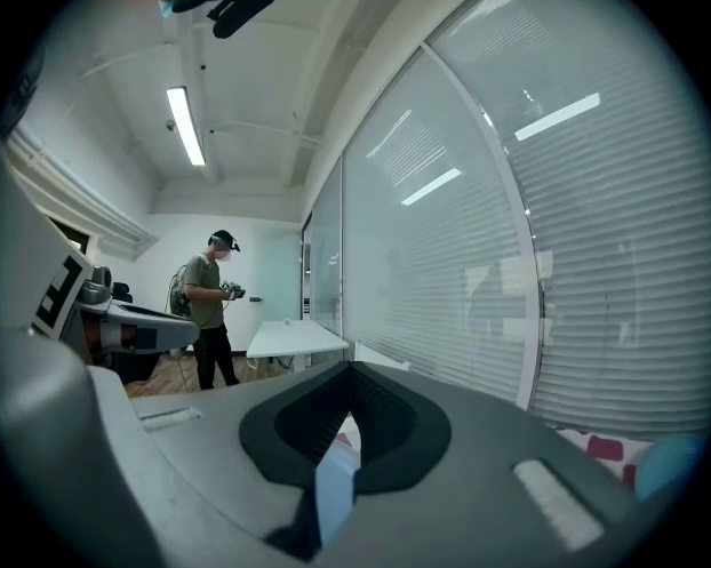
the point at (222, 175) compared to the point at (321, 152), nearer:
the point at (321, 152)
estimated 3D distance, the point at (316, 292) to the point at (314, 186):
1.48 m
true distance the point at (373, 309) to the point at (222, 175):
3.64 m
distance from camera to the point at (479, 218):
0.40 m
the point at (373, 309) distance to camera:
0.88 m
distant one of the point at (314, 186), the point at (254, 234):
the point at (254, 234)
depth reading for the point at (316, 292):
1.91 m
